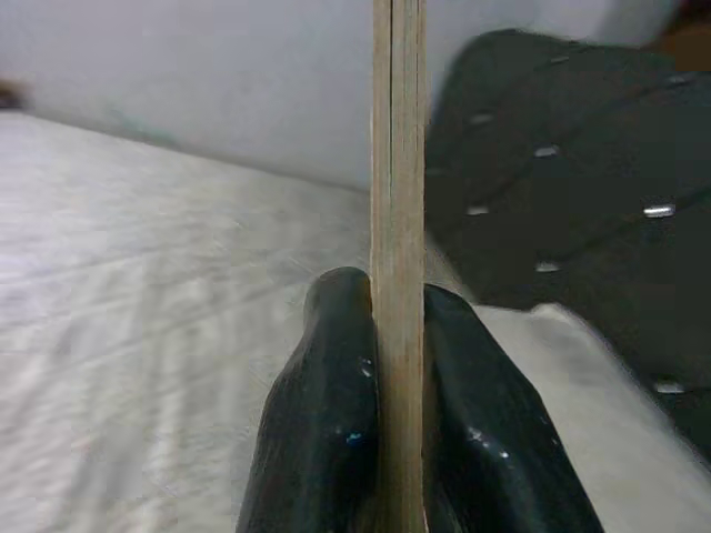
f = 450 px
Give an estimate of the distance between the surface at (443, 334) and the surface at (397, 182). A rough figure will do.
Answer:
3 centimeters
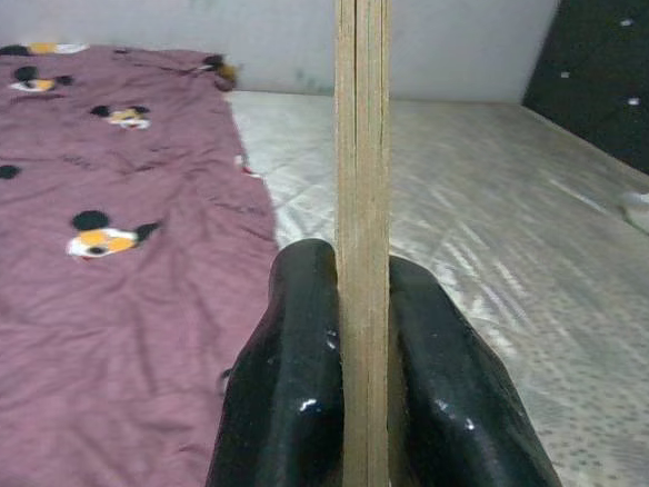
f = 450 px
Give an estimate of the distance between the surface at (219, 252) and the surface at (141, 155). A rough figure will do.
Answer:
36 centimeters
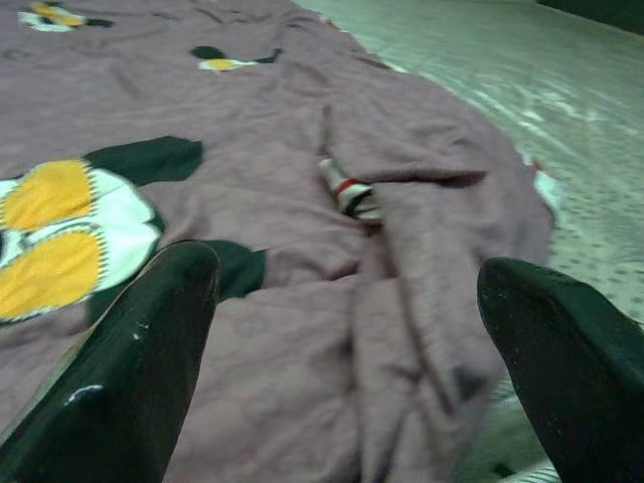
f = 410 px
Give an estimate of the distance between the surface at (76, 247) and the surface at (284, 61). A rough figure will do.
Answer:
47 centimeters
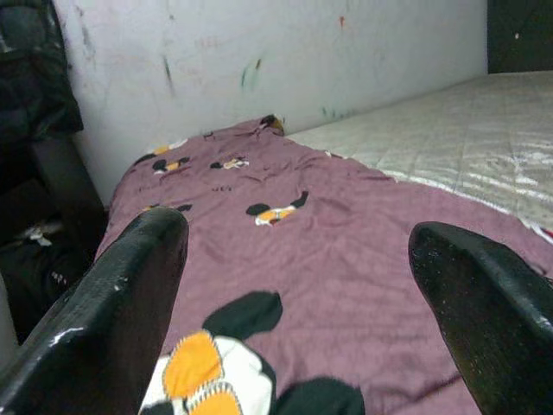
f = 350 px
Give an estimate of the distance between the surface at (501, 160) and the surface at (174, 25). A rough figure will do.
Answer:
117 centimeters
